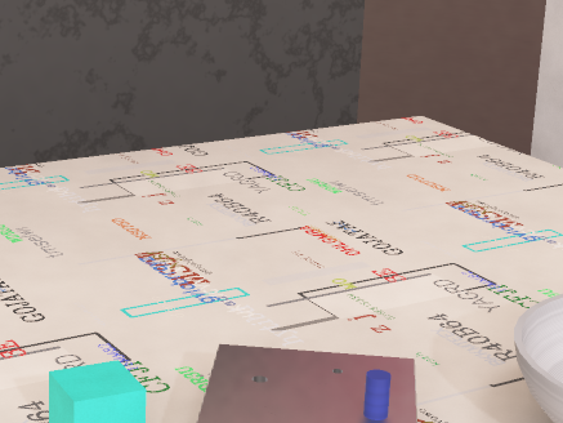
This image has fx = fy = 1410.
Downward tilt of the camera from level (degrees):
18 degrees
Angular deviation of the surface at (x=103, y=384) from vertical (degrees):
90 degrees
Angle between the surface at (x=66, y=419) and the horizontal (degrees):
90 degrees
